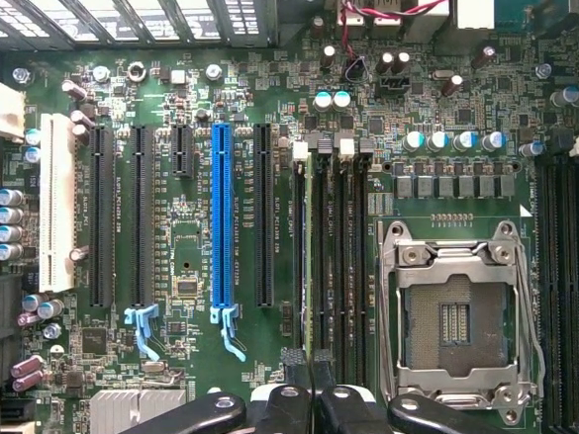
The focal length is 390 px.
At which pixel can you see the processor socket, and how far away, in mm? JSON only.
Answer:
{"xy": [458, 315], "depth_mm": 196}

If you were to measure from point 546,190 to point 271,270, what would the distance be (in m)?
0.147

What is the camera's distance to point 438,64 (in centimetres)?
20.2

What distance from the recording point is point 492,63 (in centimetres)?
20.3

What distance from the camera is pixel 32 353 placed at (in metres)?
0.197

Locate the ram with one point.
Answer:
(309, 262)

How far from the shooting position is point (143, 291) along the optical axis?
0.192 metres

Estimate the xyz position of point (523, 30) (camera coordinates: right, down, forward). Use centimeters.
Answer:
(12.2, -9.8, 20.2)

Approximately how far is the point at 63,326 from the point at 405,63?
21.8 cm

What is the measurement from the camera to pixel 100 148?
191mm

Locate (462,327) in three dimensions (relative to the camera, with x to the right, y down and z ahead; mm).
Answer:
(87, 56, 196)

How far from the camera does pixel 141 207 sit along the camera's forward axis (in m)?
0.194

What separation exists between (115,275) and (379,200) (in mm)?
140

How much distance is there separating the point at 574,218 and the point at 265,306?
16.4 centimetres

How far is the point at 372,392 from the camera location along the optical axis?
0.638ft

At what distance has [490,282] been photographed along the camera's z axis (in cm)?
19.6
